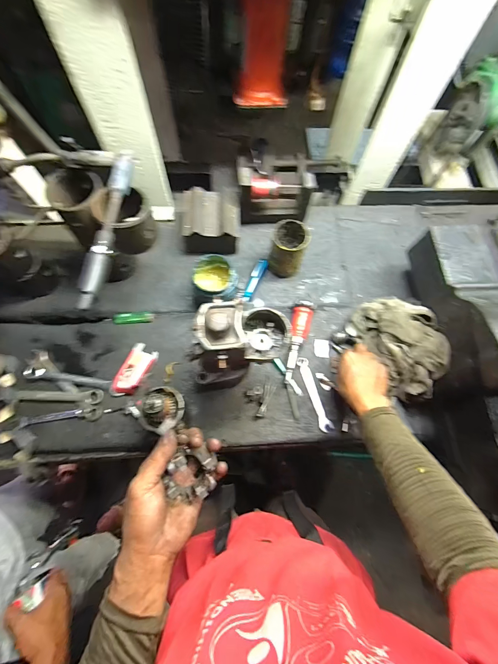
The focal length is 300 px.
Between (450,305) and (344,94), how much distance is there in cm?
81.3

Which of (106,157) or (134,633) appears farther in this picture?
(106,157)

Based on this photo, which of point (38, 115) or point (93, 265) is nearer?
point (93, 265)

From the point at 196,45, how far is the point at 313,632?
2511 millimetres

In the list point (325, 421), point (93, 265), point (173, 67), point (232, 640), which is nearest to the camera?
point (232, 640)

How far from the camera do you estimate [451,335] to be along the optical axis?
53.9 centimetres

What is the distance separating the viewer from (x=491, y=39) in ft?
3.920

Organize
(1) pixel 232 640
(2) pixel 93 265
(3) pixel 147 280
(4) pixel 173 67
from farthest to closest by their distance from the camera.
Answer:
(4) pixel 173 67, (3) pixel 147 280, (2) pixel 93 265, (1) pixel 232 640

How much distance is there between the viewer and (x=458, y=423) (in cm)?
54.1

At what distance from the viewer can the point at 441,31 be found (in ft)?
1.855

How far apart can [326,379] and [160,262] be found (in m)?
0.457

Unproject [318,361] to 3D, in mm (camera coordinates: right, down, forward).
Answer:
(151, 66, 657)

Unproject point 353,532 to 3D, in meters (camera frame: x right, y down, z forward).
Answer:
(0.471, 0.905, 1.357)

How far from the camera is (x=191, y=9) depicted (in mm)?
1663

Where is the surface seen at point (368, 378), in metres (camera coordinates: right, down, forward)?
(0.211, 0.082, 0.528)

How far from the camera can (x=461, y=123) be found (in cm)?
81.4

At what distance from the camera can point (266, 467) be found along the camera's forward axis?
1379 millimetres

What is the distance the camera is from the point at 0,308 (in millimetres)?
672

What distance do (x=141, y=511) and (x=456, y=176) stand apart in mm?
1239

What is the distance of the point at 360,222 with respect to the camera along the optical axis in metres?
0.785

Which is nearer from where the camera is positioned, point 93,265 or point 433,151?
point 93,265

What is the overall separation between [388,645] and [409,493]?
0.504 feet

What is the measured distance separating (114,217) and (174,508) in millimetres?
427
